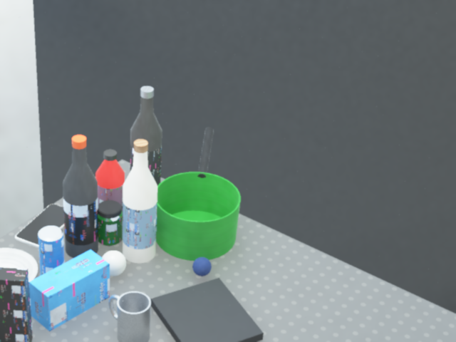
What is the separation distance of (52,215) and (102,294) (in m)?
0.327

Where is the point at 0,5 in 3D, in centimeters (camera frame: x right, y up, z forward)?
(-57.0, 41.5, 241.9)

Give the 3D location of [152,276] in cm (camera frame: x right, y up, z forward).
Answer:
(-16.9, -23.6, 217.3)

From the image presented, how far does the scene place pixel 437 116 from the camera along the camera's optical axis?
174.91 inches

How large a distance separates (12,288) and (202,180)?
624 millimetres

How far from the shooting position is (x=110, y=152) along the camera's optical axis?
7.322ft

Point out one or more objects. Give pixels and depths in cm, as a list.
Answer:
- bottle [80,203]: 211.8 cm

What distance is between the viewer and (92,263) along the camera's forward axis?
204.6 cm

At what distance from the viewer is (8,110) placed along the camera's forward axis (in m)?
2.591

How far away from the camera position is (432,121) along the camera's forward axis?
14.441 feet

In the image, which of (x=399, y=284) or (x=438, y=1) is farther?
(x=438, y=1)

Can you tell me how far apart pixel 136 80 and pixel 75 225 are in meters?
2.451

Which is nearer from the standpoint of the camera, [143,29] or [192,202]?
[192,202]

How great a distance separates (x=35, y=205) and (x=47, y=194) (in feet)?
2.976

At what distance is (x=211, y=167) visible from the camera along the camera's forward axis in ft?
13.022

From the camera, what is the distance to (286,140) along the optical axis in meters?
4.187

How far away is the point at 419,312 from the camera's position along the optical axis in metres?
2.128

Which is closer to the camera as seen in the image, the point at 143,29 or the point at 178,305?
the point at 178,305
